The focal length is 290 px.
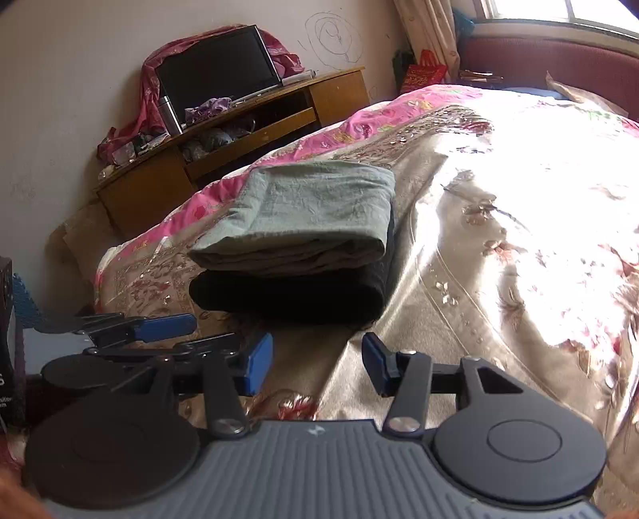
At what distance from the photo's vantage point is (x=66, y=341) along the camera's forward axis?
0.153 metres

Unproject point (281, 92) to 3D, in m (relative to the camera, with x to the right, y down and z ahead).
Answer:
(-0.144, -0.759, 1.128)

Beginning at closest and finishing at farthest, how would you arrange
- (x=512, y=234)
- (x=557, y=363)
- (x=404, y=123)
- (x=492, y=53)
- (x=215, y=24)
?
(x=557, y=363) < (x=512, y=234) < (x=404, y=123) < (x=215, y=24) < (x=492, y=53)

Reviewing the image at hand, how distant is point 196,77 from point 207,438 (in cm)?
157.5

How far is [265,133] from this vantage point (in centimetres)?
114.1

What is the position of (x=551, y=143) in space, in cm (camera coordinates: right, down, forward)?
(50.6, -26.4, 44.5)

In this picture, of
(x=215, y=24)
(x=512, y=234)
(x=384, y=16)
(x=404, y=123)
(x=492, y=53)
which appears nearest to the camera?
(x=512, y=234)

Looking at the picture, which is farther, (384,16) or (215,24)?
(384,16)

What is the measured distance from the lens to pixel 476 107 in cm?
74.8

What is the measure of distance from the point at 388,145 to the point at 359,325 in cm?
52.3

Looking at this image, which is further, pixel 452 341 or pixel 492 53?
pixel 492 53

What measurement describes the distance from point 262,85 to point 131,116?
2.337ft

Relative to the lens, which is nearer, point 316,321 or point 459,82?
point 316,321

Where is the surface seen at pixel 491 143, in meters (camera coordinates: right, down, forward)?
(0.349, -0.244, 0.479)

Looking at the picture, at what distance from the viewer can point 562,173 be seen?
0.363 meters

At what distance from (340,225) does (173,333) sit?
6.81 inches

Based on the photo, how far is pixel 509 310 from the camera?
0.738ft

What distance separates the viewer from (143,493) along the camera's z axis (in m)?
0.032

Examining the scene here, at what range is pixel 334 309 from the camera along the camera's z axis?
277 millimetres

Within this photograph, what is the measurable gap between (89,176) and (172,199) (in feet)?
2.044

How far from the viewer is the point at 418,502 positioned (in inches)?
1.37

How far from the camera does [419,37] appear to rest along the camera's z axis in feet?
5.314

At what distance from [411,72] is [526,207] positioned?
209.7 centimetres
